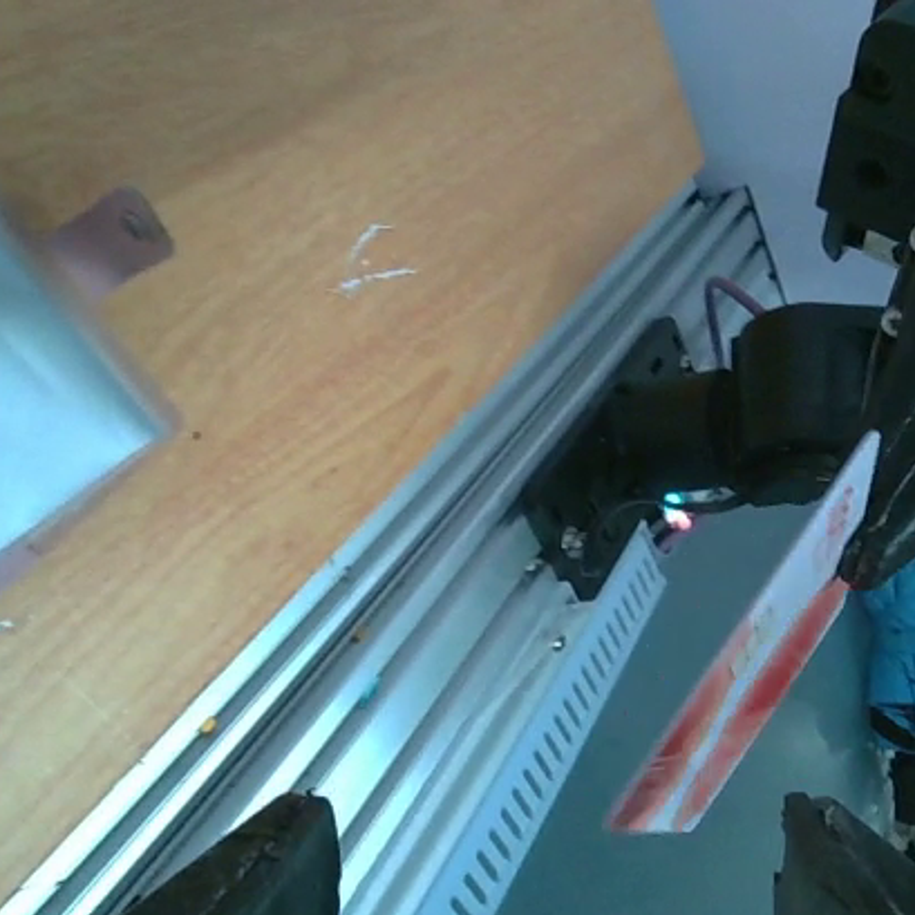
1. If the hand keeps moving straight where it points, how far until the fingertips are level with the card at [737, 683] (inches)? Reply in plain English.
Only counting the approach direction, the card at [737, 683] is forward of the fingertip plane by 1 inch.
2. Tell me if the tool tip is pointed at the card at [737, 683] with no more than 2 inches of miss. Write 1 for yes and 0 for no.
1
